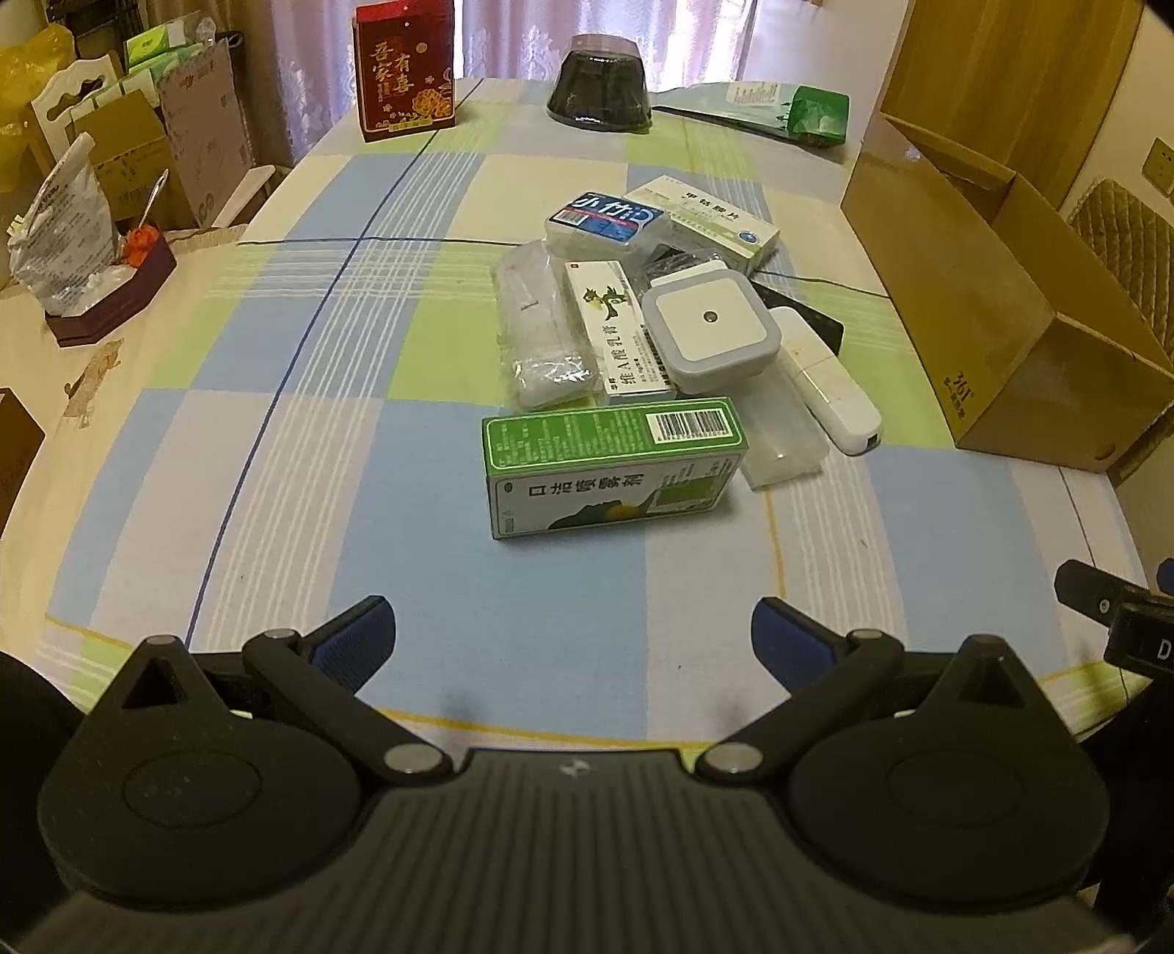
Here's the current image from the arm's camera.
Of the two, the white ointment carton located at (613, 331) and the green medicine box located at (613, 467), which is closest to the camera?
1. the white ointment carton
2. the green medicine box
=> 2
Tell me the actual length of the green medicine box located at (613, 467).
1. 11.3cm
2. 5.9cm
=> 1
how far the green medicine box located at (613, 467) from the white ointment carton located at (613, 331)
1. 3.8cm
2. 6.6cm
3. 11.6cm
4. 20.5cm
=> 3
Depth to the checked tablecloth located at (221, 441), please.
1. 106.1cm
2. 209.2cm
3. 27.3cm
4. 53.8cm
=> 3
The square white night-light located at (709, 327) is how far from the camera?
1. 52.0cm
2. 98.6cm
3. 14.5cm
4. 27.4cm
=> 4
